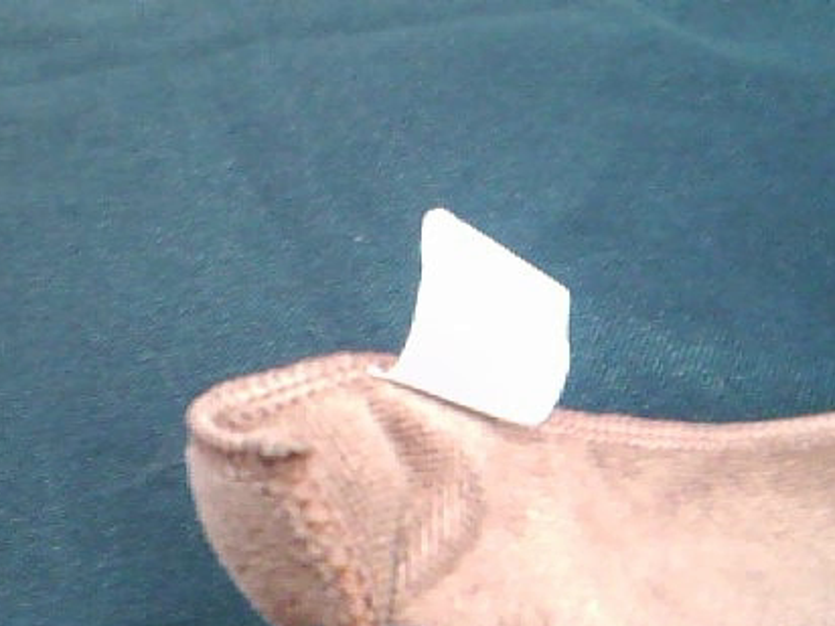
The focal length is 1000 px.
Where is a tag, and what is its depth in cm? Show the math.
Position in the image: (479, 323)
Edges: (416, 298), (568, 342)
Apparent span = √((568 − 416)² + (342 − 298)²) = 158 px
Real span ≈ 4.5 cm
Distance from the camera = focal length × real span / apparent span = 1000 × 4.5 / 158 = 28.5 cm
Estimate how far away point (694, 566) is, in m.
0.22
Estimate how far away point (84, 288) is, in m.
0.30
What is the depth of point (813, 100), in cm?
36.0
